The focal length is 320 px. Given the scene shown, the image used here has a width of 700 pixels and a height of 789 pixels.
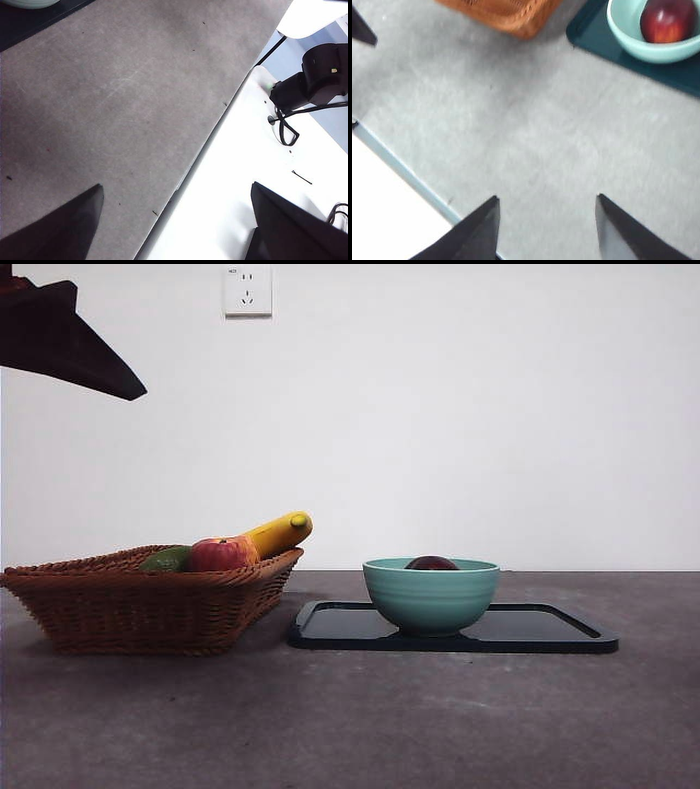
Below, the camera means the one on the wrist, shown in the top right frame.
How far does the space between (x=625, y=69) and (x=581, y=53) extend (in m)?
0.064

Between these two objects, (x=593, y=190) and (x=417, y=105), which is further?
(x=417, y=105)

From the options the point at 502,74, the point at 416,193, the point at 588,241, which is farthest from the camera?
the point at 502,74

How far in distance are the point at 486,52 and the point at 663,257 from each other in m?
0.424

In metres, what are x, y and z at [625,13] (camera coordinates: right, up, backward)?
(0.115, 0.135, -0.364)

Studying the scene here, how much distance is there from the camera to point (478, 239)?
0.095 meters

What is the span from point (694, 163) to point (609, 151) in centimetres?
8.2

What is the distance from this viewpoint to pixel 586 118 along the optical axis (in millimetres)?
364

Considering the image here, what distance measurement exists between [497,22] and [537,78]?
3.30 inches

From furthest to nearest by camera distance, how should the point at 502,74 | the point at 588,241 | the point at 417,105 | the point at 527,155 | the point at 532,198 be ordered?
1. the point at 417,105
2. the point at 502,74
3. the point at 527,155
4. the point at 532,198
5. the point at 588,241

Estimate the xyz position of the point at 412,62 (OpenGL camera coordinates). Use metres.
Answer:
(-0.176, 0.106, -0.513)

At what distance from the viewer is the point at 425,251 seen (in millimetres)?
85

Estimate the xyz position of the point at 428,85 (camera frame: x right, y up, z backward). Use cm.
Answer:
(-14.3, 6.5, -47.9)

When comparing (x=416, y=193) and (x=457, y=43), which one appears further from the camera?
(x=457, y=43)

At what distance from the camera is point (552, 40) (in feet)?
1.412

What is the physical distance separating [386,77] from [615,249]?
0.505 m

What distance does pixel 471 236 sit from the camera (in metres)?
0.091

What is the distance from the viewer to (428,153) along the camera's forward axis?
1.399 ft

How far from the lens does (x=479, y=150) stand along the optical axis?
399mm

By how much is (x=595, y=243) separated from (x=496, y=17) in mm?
280

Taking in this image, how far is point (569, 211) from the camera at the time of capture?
1.072 ft

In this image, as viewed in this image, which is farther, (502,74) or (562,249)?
(502,74)

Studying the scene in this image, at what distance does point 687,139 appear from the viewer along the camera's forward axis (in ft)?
1.027
